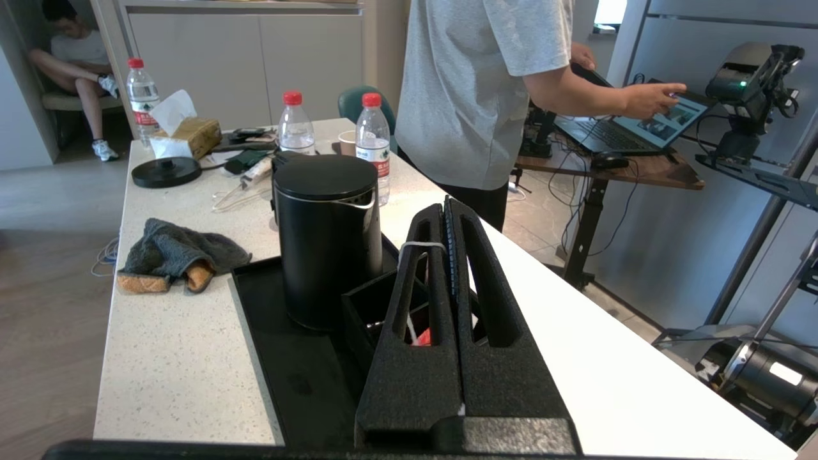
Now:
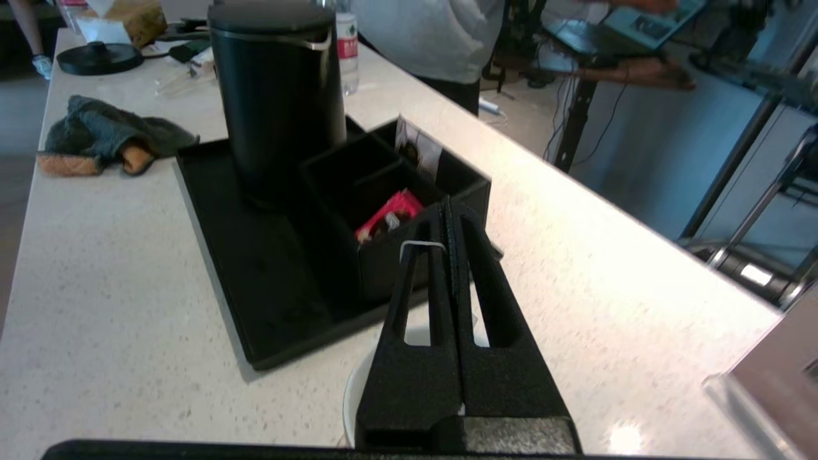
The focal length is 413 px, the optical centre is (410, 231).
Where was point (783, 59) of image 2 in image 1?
[786, 158]
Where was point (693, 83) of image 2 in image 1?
[701, 183]
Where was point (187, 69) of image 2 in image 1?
[239, 182]
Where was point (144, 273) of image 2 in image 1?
[207, 395]
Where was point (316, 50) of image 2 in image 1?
[363, 209]
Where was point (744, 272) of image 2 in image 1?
[772, 370]
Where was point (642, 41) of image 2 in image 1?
[650, 140]
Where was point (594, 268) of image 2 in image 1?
[609, 395]
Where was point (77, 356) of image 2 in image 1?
out of view
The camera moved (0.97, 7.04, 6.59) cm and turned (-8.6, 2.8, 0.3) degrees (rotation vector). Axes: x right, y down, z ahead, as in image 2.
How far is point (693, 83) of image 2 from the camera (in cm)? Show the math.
In image 1: (701, 183)
Lens distortion: small
Corrected for the turn = (701, 183) rotated by (8.6, -2.8, -0.3) degrees = (679, 120)
Disparity in y = 120 - 83 = 37 px
Pixels from centre = 120 - 231 = -111 px
Depth = (focal length * move down - pixels from centre * move ahead) / disparity = (413 * 7.04 - (-111) * 6.59) / 37 = (2907.52 - (-731.49)) / 37 = 3639.01 / 37 = 98.4 cm
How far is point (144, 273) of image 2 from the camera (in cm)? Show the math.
In image 1: (207, 395)
Lens distortion: small
Corrected for the turn = (207, 395) rotated by (8.6, -2.8, -0.3) degrees = (192, 331)
Disparity in y = 331 - 273 = 58 px
Pixels from centre = 331 - 231 = 100 px
Depth = (focal length * move down - pixels from centre * move ahead) / disparity = (413 * 7.04 - 100 * 6.59) / 58 = (2907.52 - 659) / 58 = 2248.52 / 58 = 38.8 cm
